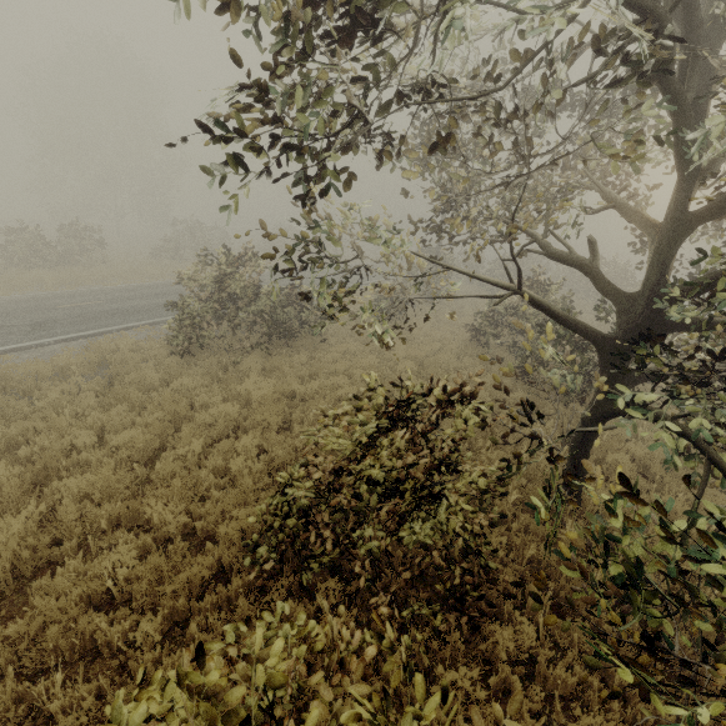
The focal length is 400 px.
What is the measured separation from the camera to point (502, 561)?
594 cm

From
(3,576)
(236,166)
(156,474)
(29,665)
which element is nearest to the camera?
(236,166)

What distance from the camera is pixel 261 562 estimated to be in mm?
4910

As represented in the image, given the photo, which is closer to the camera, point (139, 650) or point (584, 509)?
point (139, 650)

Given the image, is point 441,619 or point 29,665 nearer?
point 29,665

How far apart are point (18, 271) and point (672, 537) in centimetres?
2930

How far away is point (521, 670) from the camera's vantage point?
445 centimetres

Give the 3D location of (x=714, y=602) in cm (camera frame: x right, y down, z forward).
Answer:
(292, 199, 325)

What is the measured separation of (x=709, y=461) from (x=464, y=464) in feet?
8.33

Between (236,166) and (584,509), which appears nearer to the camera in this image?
(236,166)

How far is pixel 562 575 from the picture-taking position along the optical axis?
18.1ft

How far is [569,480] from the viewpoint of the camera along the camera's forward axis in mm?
3367

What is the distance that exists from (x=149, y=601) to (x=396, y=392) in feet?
22.8

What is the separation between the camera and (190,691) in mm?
1763

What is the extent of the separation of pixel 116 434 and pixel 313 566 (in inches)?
238

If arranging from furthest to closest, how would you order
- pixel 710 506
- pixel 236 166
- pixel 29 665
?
pixel 29 665
pixel 710 506
pixel 236 166

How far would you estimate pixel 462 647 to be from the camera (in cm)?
427

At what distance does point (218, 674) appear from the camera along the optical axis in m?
1.76

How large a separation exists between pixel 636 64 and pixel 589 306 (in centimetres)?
2613

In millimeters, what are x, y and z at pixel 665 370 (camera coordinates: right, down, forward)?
(3324, 83, 4310)

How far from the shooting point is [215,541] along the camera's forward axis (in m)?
6.15

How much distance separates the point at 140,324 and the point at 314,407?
9686 mm
